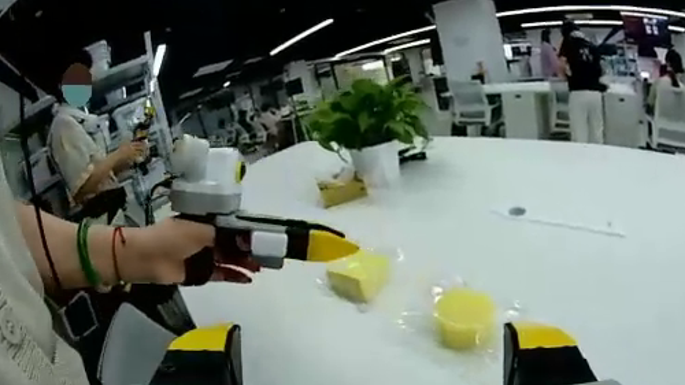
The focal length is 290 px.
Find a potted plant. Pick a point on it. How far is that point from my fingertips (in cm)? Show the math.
Where the fingertips would meet: pixel (395, 318), depth ≈ 12.8 cm
Potted plant: pixel (367, 117), depth ≈ 75.6 cm
Forward = object depth − fingertip depth = 75.6 − 12.8 = 62.8 cm
Right of the fingertips ≈ -2.2 cm
Down from the fingertips ≈ -27.9 cm
Distance = √(forward² + right² + down²) = √(62.8² + (-2.2)² + (-27.9)²) = 68.8 cm
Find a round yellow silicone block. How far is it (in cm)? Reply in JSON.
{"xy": [462, 311], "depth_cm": 32.6}
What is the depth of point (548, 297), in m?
0.343
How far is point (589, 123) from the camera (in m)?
2.137
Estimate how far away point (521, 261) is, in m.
0.433
